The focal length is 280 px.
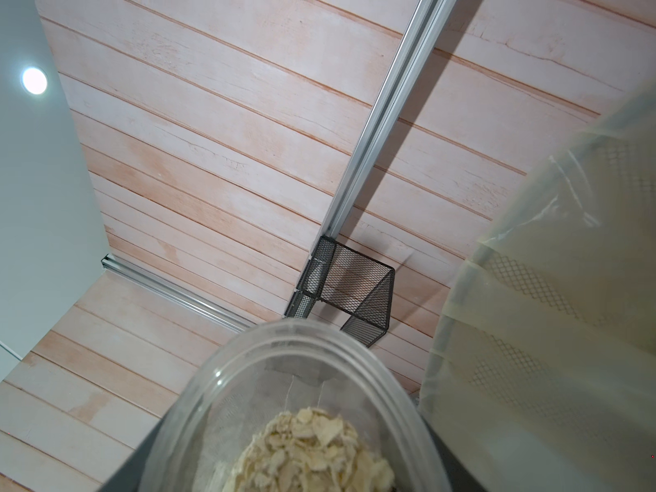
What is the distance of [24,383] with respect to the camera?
53.8cm

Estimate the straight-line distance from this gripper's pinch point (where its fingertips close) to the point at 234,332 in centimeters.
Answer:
73.1

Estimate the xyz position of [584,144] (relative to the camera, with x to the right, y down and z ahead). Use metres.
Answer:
(0.133, -0.050, 0.162)

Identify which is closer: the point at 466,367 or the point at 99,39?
the point at 466,367

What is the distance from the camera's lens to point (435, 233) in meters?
0.453

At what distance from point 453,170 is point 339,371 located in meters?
0.375

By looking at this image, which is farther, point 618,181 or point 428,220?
point 428,220

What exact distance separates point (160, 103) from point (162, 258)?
40.6cm

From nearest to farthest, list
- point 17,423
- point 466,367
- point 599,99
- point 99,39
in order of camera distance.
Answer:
point 466,367 → point 599,99 → point 99,39 → point 17,423

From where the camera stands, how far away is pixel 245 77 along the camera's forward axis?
37.5 cm

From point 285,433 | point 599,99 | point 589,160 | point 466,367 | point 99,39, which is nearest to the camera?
point 285,433

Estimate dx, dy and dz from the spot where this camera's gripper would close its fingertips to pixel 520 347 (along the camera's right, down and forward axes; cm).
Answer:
(13.1, 1.0, 9.6)

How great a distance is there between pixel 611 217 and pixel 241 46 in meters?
0.402

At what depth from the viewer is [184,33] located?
1.167 feet

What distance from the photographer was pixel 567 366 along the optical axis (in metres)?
0.186

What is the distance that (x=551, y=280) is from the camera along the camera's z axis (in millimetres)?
188

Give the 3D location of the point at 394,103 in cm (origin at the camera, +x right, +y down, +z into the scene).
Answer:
(7.5, -15.6, 33.3)

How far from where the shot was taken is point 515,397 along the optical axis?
0.610 feet

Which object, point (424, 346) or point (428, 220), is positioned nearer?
point (428, 220)

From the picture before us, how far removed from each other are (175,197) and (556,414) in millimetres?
616

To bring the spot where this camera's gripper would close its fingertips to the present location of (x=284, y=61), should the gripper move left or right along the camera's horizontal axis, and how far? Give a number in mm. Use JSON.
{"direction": "left", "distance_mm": 48}

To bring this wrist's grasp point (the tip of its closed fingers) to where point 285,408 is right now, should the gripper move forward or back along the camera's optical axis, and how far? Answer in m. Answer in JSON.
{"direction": "back", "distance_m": 0.018}

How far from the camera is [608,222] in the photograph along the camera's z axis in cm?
17.5

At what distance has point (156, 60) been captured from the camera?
1.264 ft

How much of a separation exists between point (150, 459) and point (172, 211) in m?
0.617

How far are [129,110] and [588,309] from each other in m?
0.627

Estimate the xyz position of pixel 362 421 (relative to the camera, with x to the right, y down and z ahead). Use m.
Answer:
(0.009, 0.043, 0.075)
